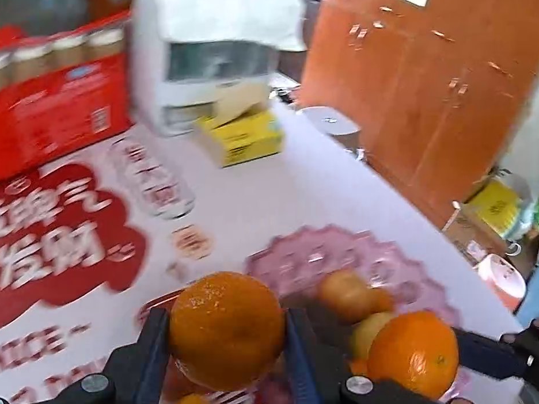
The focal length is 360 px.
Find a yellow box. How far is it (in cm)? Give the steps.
Location: (253, 135)
Opposite edges: (202, 144), (281, 131)
Size in pixels = √((281 − 202)² + (144 − 131)²) = 80 px
Physical size ≈ 14.1 cm
Depth = focal length × physical size ÷ size in pixels = 360 × 14.1 ÷ 80 = 63.5 cm
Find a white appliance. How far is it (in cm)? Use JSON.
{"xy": [209, 34], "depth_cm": 49.0}
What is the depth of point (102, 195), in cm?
50.2
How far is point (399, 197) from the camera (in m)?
0.62
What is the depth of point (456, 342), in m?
0.12
